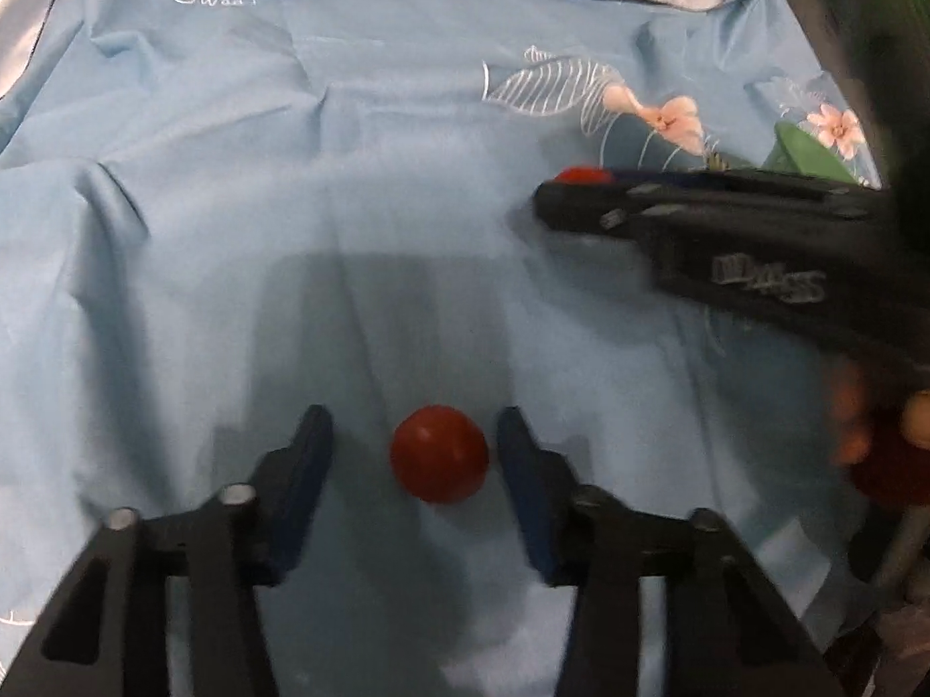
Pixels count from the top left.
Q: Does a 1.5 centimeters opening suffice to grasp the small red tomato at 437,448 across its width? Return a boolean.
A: false
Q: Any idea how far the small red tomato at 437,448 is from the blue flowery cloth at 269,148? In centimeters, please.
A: I get 13.9 centimeters.
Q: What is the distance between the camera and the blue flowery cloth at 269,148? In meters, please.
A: About 0.159 meters.
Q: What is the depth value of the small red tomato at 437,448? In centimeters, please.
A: Depth: 10.5 centimeters.
